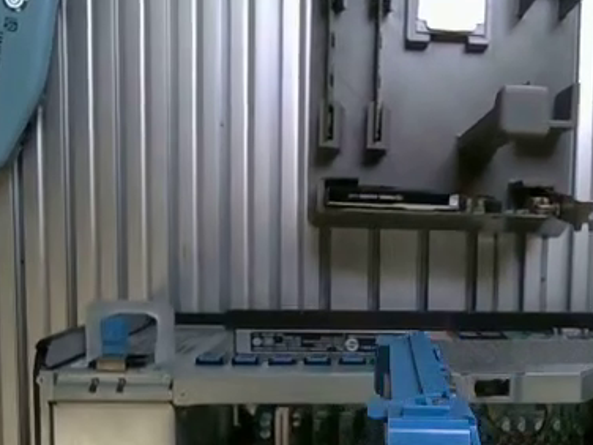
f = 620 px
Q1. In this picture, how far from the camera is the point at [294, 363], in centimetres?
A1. 35.2

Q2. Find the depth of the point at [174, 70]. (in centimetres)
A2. 51.1

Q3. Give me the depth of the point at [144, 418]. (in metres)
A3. 0.340

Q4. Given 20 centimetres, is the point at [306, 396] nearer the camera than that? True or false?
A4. False.

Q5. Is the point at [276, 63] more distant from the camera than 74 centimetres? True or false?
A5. False.

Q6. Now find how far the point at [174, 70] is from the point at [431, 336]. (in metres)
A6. 0.286

